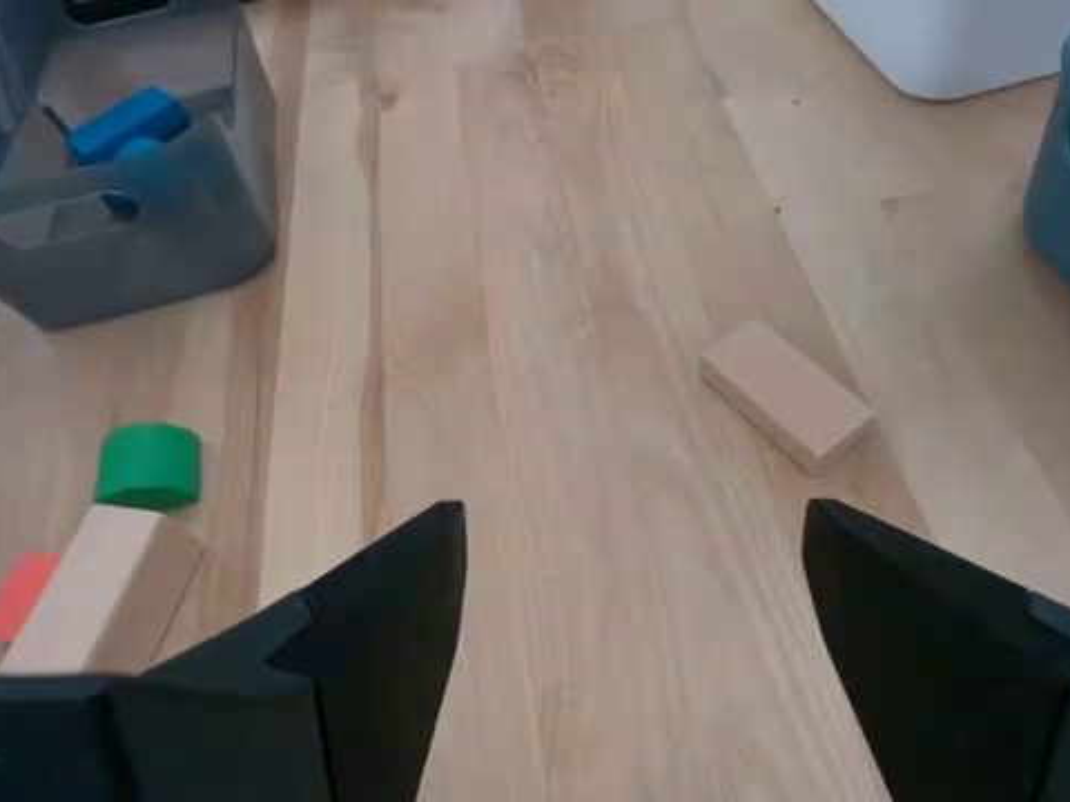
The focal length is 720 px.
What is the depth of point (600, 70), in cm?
41.2
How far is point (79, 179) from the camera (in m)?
0.277
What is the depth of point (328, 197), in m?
0.376
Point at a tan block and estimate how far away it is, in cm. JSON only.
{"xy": [788, 395], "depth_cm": 26.3}
